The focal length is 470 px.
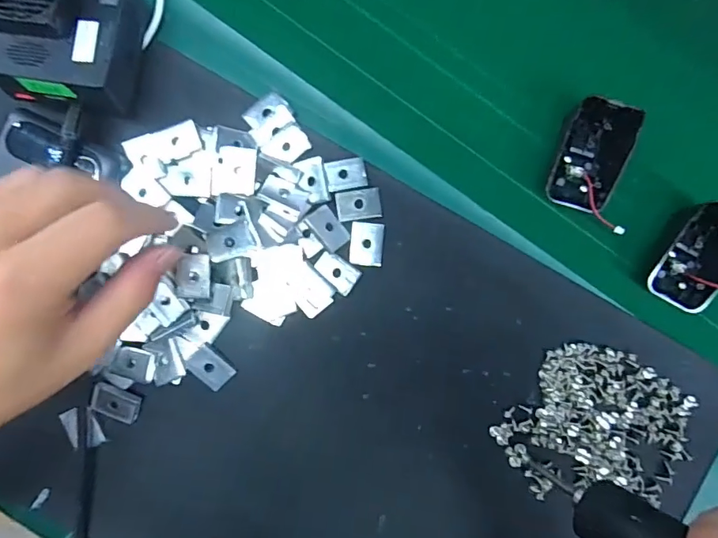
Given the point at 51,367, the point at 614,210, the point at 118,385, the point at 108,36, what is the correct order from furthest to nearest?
1. the point at 614,210
2. the point at 118,385
3. the point at 108,36
4. the point at 51,367

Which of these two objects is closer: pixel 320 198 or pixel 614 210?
pixel 320 198

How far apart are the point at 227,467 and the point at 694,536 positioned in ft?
0.840

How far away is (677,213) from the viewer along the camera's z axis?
0.335m

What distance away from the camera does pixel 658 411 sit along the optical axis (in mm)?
321

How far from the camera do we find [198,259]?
0.962ft

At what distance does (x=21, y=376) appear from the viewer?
0.613ft

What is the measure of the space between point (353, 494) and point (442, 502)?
0.199 ft

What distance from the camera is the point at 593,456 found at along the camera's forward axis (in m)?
0.320

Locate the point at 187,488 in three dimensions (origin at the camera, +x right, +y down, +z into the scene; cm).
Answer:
(-11.4, 14.6, 31.5)

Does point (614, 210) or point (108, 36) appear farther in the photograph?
point (614, 210)

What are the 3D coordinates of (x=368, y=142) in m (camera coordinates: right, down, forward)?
(0.007, -0.085, 0.316)

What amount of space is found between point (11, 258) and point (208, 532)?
0.757 feet

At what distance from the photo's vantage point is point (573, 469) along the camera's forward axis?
1.052 feet

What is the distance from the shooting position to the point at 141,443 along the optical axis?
310 millimetres

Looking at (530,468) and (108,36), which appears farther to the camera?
(530,468)

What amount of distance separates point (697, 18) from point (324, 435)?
1.782 feet

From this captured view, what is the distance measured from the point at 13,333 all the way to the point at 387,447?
0.226m

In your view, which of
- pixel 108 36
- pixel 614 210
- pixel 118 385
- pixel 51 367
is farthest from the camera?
pixel 614 210

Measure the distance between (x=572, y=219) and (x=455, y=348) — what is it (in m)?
0.129

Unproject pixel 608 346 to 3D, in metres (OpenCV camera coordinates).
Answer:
(0.169, 0.053, 0.321)

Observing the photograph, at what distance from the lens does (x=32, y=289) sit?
169 millimetres

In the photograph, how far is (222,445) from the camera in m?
0.314
